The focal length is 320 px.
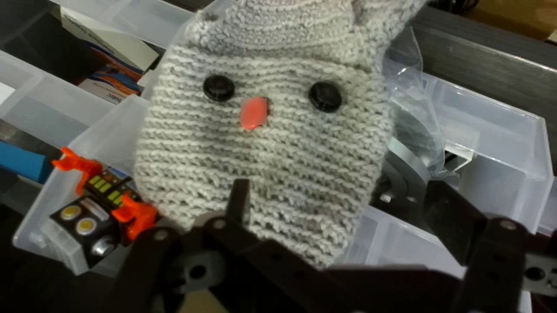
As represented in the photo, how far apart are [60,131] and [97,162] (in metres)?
0.070

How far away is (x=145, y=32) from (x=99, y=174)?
0.171 m

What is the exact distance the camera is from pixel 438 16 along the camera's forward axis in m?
0.234

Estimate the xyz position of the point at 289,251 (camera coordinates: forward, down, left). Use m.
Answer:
(0.092, 0.027, -0.003)

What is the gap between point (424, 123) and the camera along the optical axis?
192 millimetres

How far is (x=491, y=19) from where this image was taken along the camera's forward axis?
0.437 meters

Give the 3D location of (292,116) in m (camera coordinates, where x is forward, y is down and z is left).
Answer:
(0.163, -0.020, -0.007)

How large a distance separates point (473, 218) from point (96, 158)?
203 mm

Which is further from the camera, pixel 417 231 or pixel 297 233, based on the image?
pixel 417 231

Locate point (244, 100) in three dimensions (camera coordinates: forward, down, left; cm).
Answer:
(17.8, -3.1, 1.9)

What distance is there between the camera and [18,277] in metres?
0.466

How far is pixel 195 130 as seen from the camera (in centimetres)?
17.6

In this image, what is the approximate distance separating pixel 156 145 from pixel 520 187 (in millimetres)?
226

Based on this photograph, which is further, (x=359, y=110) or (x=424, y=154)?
(x=424, y=154)

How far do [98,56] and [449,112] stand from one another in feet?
1.428

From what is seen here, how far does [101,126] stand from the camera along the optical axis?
8.00 inches

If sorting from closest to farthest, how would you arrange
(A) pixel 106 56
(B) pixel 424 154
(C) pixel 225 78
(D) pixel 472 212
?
1. (D) pixel 472 212
2. (C) pixel 225 78
3. (B) pixel 424 154
4. (A) pixel 106 56

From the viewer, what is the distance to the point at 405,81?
16.9 centimetres

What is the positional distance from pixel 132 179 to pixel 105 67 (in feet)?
1.130

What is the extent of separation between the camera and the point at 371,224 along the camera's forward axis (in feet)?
0.603

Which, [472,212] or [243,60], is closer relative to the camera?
[472,212]

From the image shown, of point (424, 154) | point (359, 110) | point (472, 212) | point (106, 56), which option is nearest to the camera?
point (472, 212)

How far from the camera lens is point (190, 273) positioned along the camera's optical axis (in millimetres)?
112
